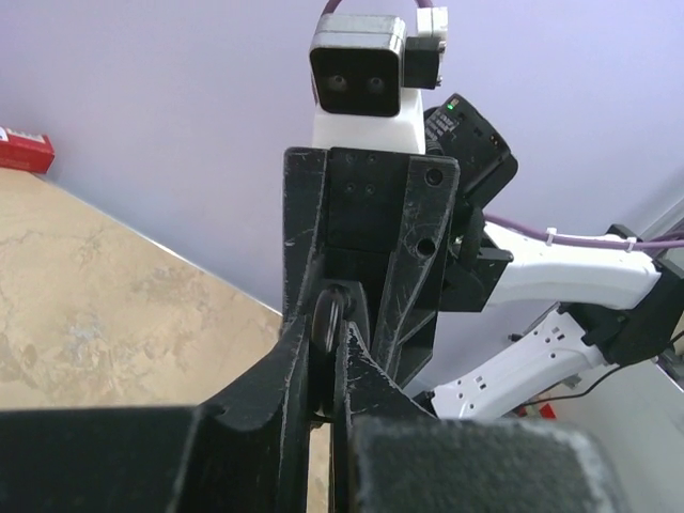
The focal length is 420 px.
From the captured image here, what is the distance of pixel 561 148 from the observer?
0.64 meters

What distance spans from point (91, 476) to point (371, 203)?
0.605 feet

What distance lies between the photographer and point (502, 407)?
487mm

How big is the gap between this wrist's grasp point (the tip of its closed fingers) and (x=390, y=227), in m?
0.08

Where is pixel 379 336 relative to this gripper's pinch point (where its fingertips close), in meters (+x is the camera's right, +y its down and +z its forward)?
(0.021, 0.006, 0.020)

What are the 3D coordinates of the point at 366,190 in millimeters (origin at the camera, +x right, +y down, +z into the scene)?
(8, -34, 206)

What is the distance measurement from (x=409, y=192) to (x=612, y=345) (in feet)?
1.19

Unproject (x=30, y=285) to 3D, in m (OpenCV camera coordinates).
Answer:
(-0.366, 0.030, 0.473)

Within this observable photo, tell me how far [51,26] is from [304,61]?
348mm

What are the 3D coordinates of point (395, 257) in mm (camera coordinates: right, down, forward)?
(21, -1, 185)

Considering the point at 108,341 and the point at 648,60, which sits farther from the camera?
the point at 648,60

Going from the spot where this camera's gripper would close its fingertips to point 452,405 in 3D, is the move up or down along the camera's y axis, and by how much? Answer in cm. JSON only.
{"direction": "down", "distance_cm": 15.2}

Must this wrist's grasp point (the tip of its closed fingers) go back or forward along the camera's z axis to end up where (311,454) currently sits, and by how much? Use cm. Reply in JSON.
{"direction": "back", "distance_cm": 10.3}

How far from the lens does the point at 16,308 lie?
0.44 meters

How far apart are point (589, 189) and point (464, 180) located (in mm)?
514

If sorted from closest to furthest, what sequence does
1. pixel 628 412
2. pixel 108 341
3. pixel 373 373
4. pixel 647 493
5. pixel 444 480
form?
pixel 444 480 < pixel 373 373 < pixel 108 341 < pixel 647 493 < pixel 628 412

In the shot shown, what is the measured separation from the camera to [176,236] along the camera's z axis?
0.71 meters

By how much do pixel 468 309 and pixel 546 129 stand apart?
43.7 centimetres

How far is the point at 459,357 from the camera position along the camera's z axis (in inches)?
34.12

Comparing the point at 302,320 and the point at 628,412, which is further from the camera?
the point at 628,412

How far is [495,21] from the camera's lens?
560 mm

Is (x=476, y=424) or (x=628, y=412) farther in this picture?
(x=628, y=412)

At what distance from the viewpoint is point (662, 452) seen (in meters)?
2.05

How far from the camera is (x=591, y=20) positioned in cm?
55.7

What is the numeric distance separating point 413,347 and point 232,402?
14.7cm

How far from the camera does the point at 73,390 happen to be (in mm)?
417

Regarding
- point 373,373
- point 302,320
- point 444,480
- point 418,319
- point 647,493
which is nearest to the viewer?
point 444,480
